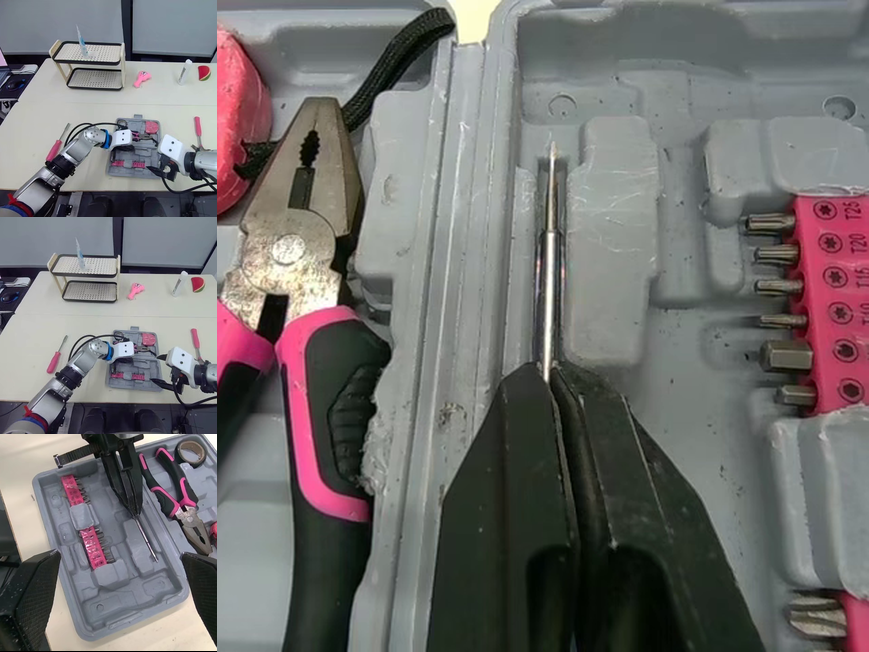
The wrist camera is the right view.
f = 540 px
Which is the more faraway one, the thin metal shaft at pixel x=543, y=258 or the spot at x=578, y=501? thin metal shaft at pixel x=543, y=258
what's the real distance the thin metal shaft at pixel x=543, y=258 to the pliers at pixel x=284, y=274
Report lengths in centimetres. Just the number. 5.6
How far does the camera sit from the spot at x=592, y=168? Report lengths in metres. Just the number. 0.121
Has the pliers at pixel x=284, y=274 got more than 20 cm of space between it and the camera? No
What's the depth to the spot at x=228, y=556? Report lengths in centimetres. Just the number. 10.0
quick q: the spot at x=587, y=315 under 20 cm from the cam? Yes
